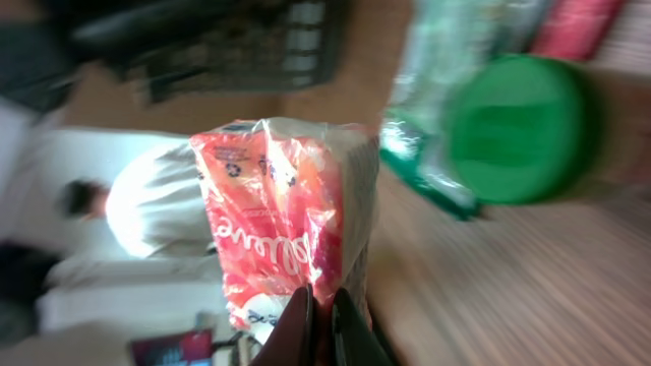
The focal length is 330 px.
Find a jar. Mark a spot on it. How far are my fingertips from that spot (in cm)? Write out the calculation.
Where the fingertips would meet: at (321, 303), depth ~ 9.5 cm
Jar: at (547, 121), depth ~ 12.0 cm
Forward = object depth - fingertip depth = 12.0 - 9.5 = 2.5 cm
Right of the fingertips ~ 8.3 cm
Down from the fingertips ~ -5.7 cm
Straight-line distance = sqrt(forward**2 + right**2 + down**2) = sqrt(2.5**2 + 8.3**2 + (-5.7)**2) = 10.4 cm
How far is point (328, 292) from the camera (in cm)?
8.5
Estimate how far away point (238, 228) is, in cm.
10.4
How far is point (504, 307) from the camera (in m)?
0.234
